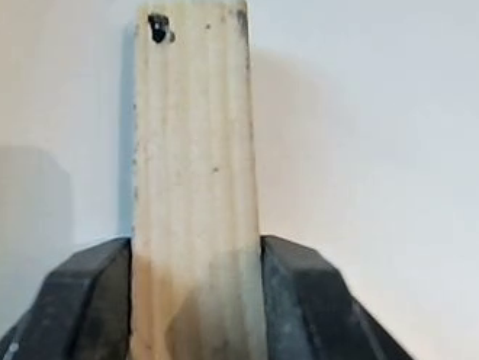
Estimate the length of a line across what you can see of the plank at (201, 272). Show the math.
Physical size: about 2.7 cm
Endpoints: (132, 272), (259, 272)
Size in pixels = 259 - 132 = 127 px
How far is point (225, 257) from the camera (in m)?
0.093
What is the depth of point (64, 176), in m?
0.115
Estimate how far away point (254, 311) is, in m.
0.091
